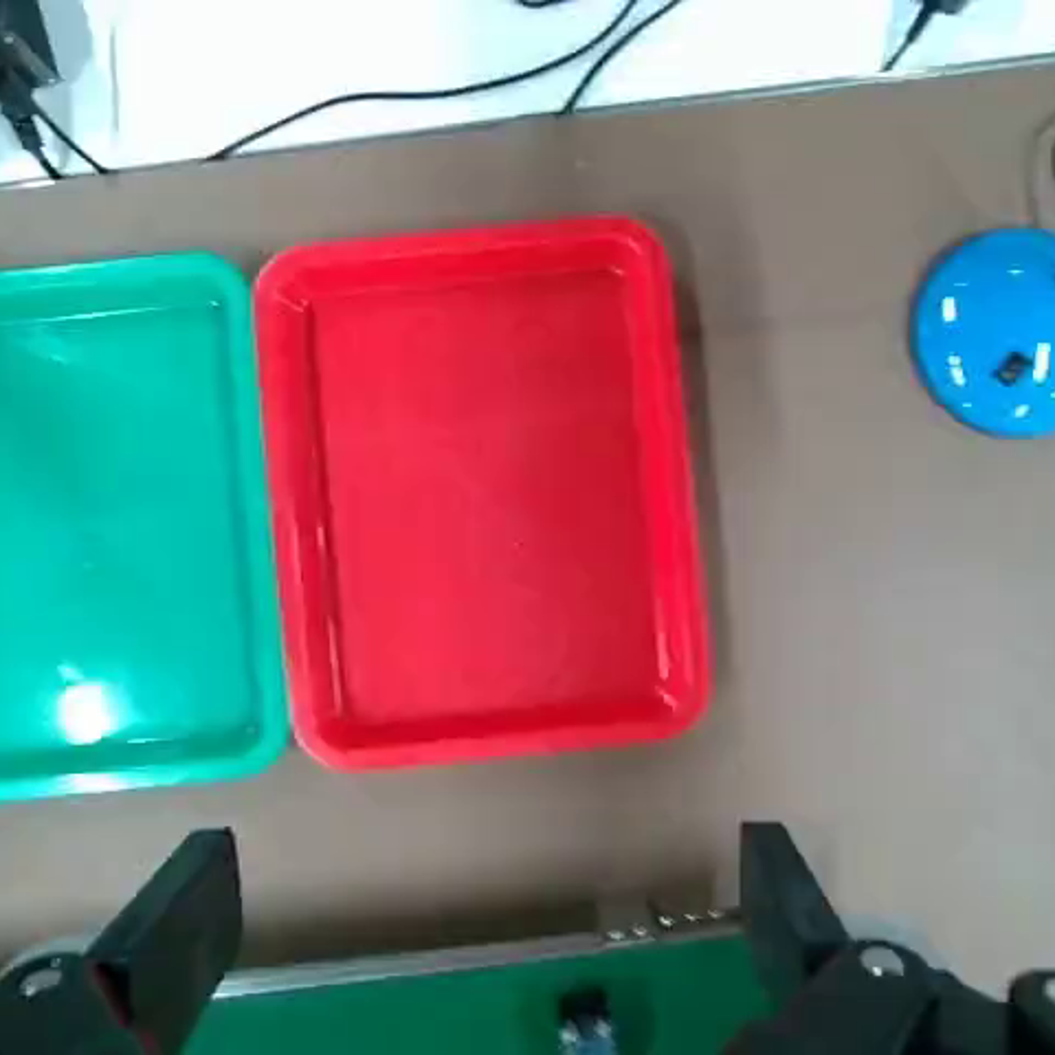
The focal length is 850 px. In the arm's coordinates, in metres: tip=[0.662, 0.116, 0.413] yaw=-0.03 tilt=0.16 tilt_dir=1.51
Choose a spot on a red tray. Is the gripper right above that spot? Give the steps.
Red tray: pixel (478, 482)
Going straight down, the gripper lands at: (530, 640)
Offset right in the image ~ -0.034 m
Offset up in the image ~ 0.104 m
Image right, in the arm's axes = (cos(yaw), sin(yaw)) = (cos(-0.03), sin(-0.03)) = (1.000, -0.030)
Image up, in the arm's axes = (-sin(yaw), cos(yaw)) = (0.030, 1.000)
Move = offset right * image right + offset up * image up = -0.034 * (1.000, -0.030) + 0.104 * (0.030, 1.000) = (-0.031, 0.105) m
Target = tip + move = (0.662, 0.116) + (-0.031, 0.105) = (0.631, 0.221) m
Length of the move = sqrt((-0.031)**2 + 0.105**2) = 0.109 m
Lined up (within 0.02 m)? 0.109 >= 0.02, so no
